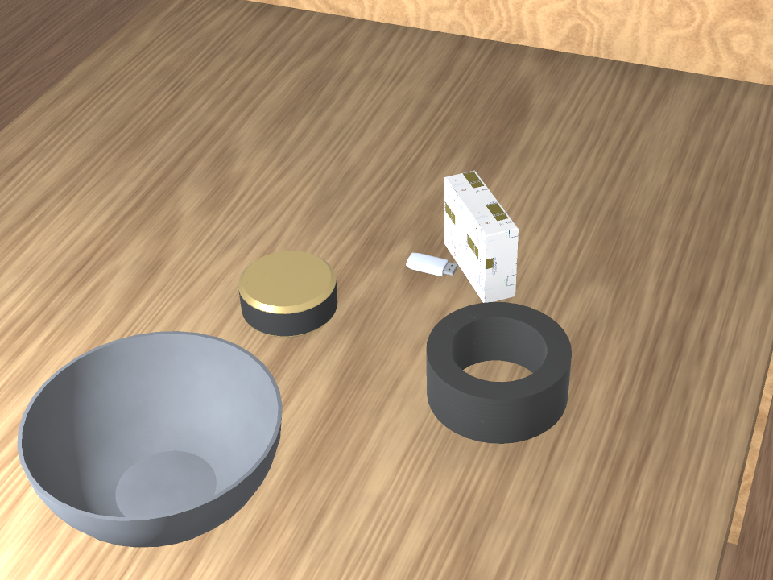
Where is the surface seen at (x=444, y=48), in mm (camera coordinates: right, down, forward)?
(68, -284, 1446)

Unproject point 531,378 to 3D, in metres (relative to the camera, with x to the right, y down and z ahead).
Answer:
(0.111, 0.068, 0.943)

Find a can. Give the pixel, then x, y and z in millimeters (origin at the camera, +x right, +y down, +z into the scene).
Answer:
(288, 293), at (-84, 3, 1051)

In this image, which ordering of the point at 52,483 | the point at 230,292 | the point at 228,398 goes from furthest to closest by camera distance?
the point at 230,292
the point at 228,398
the point at 52,483

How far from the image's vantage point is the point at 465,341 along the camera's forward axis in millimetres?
1004

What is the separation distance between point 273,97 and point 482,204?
0.391 m

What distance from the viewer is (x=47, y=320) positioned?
1088 mm

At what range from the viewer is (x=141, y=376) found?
0.962m

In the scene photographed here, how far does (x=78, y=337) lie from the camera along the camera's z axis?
3.508 feet

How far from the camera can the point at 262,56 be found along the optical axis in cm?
144.4

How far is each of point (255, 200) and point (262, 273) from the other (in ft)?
0.539

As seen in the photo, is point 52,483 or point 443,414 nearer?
point 52,483

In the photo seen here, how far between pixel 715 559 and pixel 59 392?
1.620 ft

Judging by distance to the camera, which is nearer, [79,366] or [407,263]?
[79,366]

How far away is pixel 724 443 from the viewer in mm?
950

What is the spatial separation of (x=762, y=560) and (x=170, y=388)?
1144mm

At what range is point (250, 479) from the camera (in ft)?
2.757

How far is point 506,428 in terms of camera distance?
0.946 m

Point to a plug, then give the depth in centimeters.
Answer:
(431, 264), 111.7 centimeters
